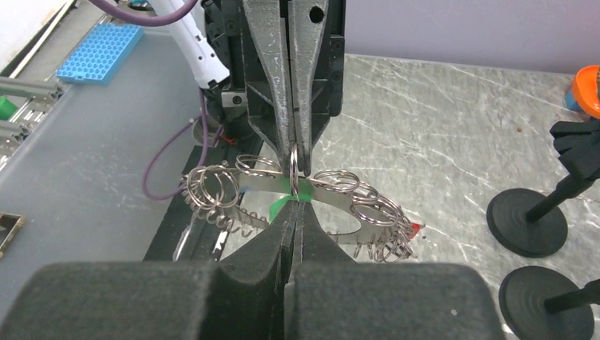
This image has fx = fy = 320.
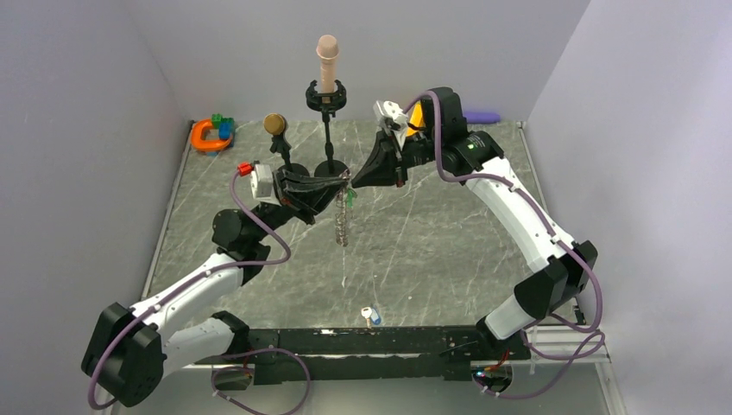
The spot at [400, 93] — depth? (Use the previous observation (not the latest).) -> 649 millimeters
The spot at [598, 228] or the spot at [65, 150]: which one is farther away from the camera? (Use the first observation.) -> The spot at [65, 150]
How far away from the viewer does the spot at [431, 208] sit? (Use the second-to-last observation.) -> 515 millimeters
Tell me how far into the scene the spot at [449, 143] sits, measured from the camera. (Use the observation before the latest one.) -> 575 millimeters
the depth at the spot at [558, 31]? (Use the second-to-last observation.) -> 602 millimeters
